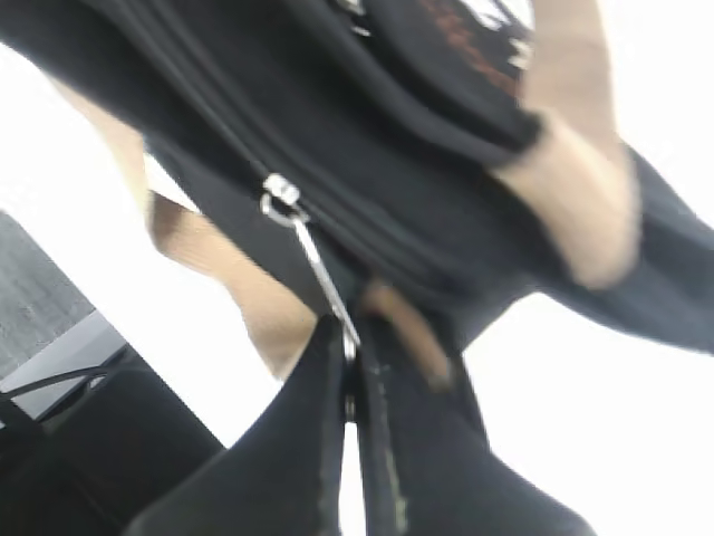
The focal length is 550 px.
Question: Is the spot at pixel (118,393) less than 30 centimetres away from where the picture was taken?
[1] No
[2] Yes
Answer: [1] No

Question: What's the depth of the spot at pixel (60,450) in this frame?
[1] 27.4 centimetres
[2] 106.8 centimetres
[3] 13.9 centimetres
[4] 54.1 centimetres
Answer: [4] 54.1 centimetres

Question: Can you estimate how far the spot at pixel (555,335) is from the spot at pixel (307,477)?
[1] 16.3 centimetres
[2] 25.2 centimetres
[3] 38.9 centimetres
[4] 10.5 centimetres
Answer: [2] 25.2 centimetres

